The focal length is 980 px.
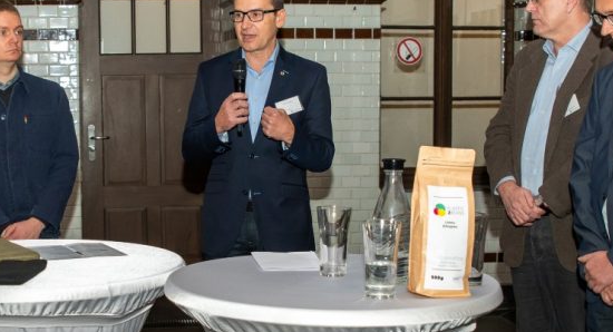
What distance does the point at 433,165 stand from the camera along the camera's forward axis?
6.98 feet

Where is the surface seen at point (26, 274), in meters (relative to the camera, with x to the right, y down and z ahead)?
(-0.66, 0.26, 2.26)

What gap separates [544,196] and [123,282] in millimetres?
1517

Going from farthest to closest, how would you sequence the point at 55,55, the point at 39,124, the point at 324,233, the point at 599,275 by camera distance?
the point at 55,55 → the point at 39,124 → the point at 599,275 → the point at 324,233

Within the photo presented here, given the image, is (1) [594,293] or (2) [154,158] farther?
(2) [154,158]

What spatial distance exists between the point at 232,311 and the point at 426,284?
425 mm

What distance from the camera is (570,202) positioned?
3176 millimetres

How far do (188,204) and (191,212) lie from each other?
53 millimetres

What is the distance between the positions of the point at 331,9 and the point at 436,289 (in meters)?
4.17

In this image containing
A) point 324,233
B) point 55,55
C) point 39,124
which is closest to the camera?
point 324,233

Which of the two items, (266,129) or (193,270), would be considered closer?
(193,270)

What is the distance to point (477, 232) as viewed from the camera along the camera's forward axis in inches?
91.8

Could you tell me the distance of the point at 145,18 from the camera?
6.22 meters

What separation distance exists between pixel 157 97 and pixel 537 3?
3385mm

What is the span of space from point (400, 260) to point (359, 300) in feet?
0.79

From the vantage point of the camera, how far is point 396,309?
1986 millimetres

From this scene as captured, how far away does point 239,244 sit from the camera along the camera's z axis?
325 cm

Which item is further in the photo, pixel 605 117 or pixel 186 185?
pixel 186 185

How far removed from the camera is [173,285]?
2.17 m

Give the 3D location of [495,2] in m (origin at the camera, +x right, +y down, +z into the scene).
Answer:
(1.24, -1.08, 6.57)

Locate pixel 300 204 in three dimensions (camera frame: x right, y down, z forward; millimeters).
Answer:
(-23, 129, 3315)

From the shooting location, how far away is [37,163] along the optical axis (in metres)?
3.35

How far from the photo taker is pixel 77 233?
6.10 meters
